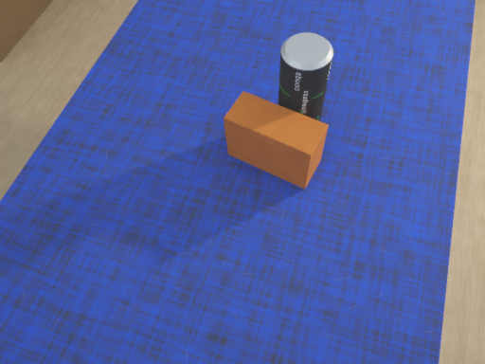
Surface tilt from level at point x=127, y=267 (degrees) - 0°
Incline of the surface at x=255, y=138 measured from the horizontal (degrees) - 90°
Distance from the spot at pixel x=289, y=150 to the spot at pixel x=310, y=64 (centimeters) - 8.9cm
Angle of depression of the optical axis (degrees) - 60°
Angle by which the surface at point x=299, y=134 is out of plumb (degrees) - 90°
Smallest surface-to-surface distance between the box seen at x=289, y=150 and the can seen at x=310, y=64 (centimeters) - 0.6cm
